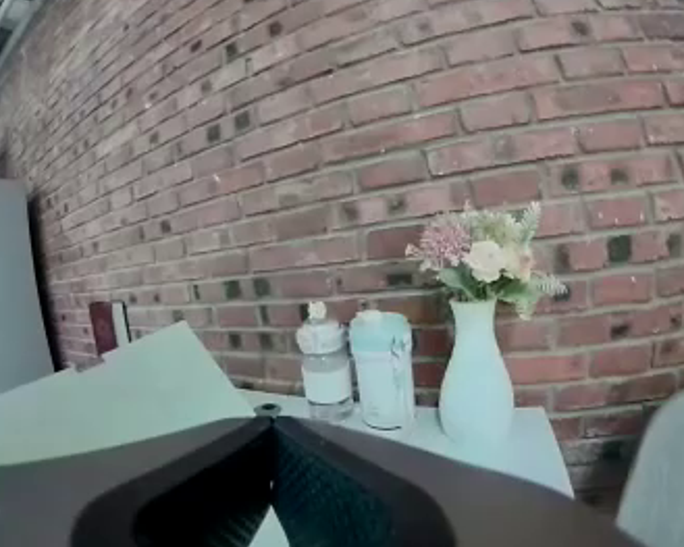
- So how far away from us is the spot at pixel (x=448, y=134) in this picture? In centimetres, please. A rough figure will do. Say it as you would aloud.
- Forty-eight centimetres
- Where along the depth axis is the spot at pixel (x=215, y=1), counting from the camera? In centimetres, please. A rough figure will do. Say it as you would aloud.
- Fifty-five centimetres
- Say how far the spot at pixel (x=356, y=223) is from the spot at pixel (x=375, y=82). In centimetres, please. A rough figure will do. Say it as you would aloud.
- Twenty-five centimetres
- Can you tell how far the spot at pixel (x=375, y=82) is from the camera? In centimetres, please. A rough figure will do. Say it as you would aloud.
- Fifty centimetres
